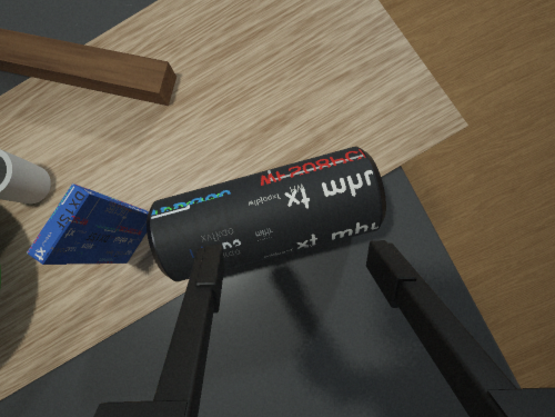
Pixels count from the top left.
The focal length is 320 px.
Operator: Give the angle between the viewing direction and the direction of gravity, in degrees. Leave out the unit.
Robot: 9
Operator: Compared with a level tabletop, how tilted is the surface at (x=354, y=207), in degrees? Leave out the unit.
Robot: 27
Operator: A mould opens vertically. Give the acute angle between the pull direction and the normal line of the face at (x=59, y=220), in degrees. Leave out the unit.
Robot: 0
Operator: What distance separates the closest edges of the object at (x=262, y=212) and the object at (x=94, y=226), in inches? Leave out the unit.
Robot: 0.4
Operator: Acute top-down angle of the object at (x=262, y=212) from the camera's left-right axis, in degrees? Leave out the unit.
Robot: 15
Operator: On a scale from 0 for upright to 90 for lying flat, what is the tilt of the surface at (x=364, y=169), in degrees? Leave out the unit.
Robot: 76
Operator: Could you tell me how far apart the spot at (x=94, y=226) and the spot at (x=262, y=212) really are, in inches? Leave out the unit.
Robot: 3.5
